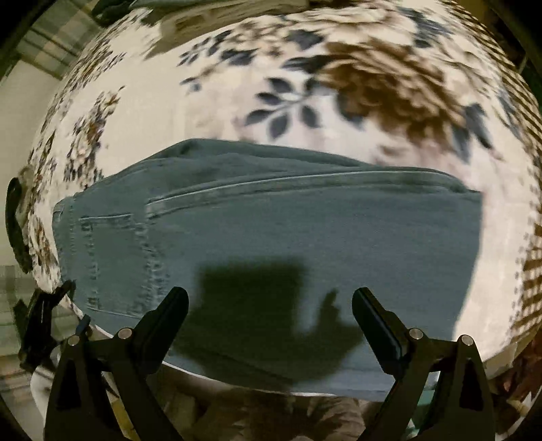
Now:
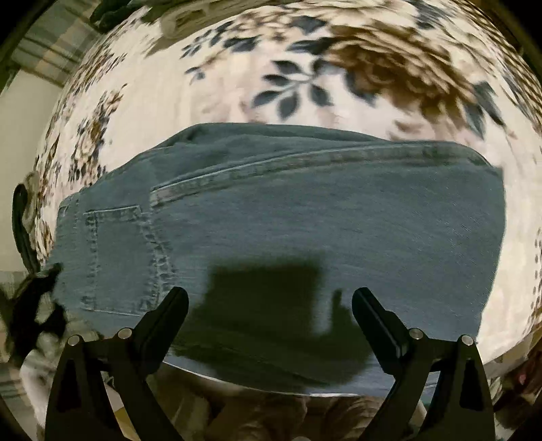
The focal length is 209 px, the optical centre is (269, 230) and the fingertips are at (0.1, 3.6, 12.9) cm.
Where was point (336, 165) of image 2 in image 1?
[318, 188]
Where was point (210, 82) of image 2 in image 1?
[206, 95]
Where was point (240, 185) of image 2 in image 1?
[230, 202]
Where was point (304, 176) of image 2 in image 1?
[288, 197]
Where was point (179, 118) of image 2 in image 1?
[173, 129]
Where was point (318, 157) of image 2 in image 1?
[302, 181]
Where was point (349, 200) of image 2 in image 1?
[329, 221]
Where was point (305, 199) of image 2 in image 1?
[289, 218]
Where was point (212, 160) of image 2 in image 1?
[204, 177]
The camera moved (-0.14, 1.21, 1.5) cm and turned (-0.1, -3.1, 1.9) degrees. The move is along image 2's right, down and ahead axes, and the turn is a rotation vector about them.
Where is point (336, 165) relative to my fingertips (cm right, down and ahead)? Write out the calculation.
In image 1: (318, 188)
Lens distortion: too large to triangulate
Depth ≈ 13.4 cm
Right of the camera ≈ 4.6 cm
Down from the camera ≈ -4.5 cm
From the fingertips = (right, down, depth) - fingertips = (4.6, -4.5, 13.4) - (0.1, 3.6, 12.9) = (4.5, -8.1, 0.5) cm
Would closing now pinch that exact spot? no
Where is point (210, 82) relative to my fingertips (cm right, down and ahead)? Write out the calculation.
In image 1: (206, 95)
Lens distortion: too large to triangulate
Depth ≈ 17.7 cm
Right of the camera ≈ -6.4 cm
Down from the camera ≈ -16.0 cm
From the fingertips = (right, down, depth) - fingertips = (-6.4, -16.0, 17.7) - (0.1, 3.6, 12.9) = (-6.5, -19.6, 4.8) cm
Would closing now pinch that exact spot? no
